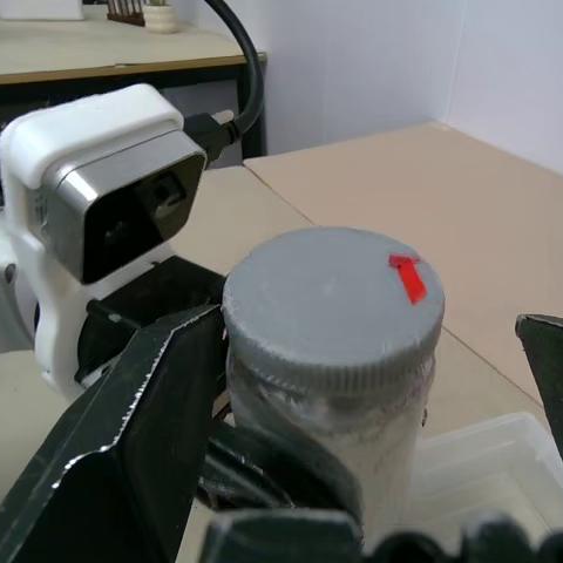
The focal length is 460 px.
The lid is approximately 44 mm in width.
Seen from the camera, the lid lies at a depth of 89 mm.
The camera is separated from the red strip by 96 mm.
